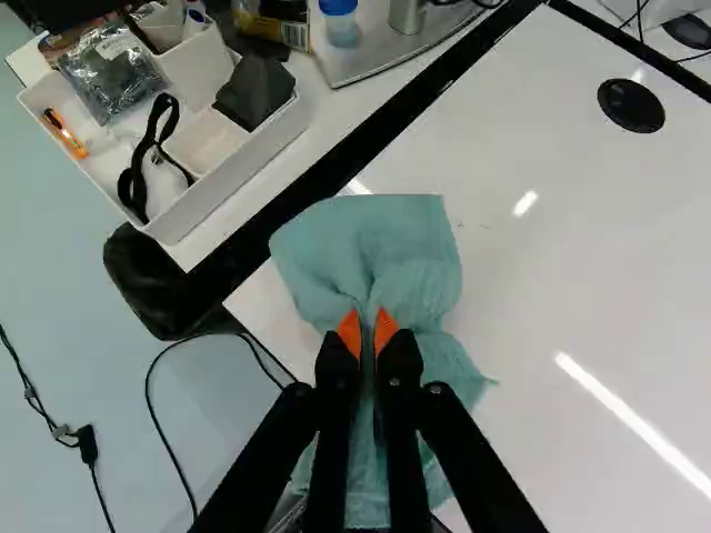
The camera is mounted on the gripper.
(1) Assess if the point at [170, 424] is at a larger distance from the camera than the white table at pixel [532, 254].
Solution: yes
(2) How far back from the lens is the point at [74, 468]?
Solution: 875 mm
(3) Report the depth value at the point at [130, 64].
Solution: 360 mm
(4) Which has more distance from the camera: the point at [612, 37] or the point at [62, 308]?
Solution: the point at [62, 308]
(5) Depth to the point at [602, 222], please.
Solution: 274 mm
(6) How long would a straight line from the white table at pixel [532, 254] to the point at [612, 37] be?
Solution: 378 mm
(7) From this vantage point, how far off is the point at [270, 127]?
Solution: 320 mm
